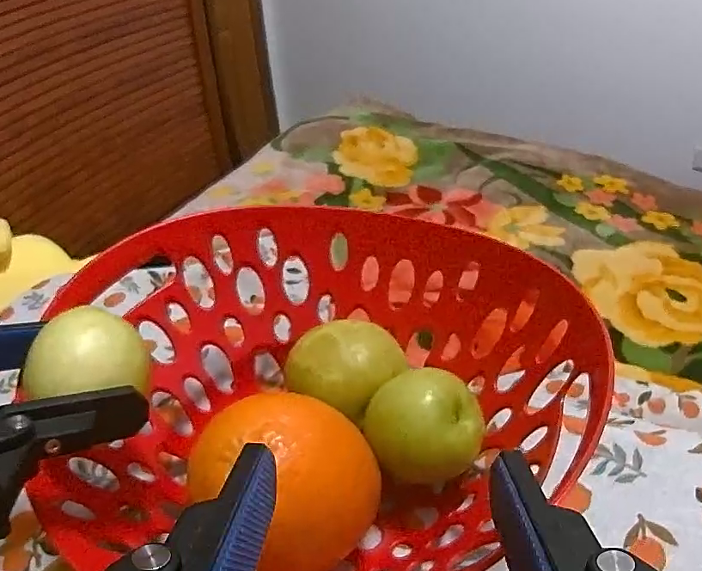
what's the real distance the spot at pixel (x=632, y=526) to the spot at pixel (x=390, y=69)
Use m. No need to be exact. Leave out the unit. 2.11
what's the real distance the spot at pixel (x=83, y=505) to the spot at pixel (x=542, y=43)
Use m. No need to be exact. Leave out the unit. 1.98
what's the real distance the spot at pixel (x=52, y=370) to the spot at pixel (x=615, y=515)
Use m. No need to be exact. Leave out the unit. 0.25
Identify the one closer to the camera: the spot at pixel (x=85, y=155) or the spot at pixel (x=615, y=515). spot at pixel (x=615, y=515)
